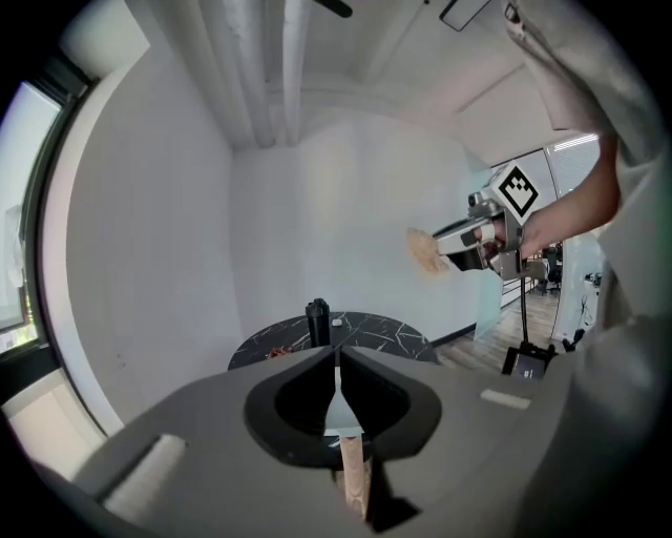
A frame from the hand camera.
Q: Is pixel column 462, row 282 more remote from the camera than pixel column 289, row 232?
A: yes
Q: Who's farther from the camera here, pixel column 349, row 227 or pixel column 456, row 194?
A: pixel column 456, row 194
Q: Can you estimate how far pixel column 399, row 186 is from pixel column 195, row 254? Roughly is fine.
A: 57 in
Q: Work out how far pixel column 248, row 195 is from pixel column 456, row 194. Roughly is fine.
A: 74 in
